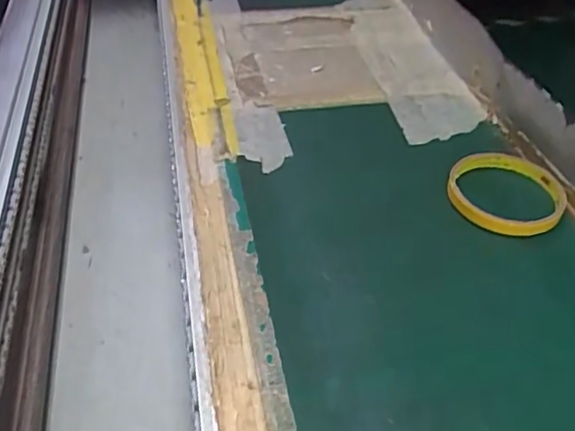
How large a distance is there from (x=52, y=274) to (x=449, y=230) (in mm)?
335

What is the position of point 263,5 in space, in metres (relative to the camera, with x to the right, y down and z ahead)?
(-0.028, -0.248, 0.683)

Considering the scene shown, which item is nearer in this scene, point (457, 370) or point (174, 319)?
point (457, 370)

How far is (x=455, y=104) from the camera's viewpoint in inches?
20.22

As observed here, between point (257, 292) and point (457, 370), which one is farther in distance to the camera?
point (257, 292)

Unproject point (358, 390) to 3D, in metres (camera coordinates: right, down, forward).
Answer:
(0.039, 0.095, 0.315)

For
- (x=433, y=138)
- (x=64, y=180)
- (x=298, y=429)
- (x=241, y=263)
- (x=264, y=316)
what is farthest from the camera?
(x=64, y=180)

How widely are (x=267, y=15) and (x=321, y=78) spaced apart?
18.8 cm

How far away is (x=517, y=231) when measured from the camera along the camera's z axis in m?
0.398

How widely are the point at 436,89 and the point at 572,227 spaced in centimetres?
19.6

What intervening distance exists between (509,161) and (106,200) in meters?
0.424

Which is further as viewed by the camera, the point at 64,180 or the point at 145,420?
the point at 64,180

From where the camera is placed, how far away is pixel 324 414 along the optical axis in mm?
301

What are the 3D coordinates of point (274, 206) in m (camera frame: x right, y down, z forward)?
(-0.010, -0.007, 0.448)

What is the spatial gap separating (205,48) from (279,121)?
0.183 meters

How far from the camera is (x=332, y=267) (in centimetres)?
39.0

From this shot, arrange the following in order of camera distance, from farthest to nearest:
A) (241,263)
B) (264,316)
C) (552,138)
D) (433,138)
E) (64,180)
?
(64,180) > (433,138) > (552,138) > (241,263) > (264,316)

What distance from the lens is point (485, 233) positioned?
1.311ft

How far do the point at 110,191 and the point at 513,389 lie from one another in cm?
49.3

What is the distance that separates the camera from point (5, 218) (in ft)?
1.427

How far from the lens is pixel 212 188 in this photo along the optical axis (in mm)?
437

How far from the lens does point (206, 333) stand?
346mm

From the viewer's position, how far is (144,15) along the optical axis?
3.335 ft
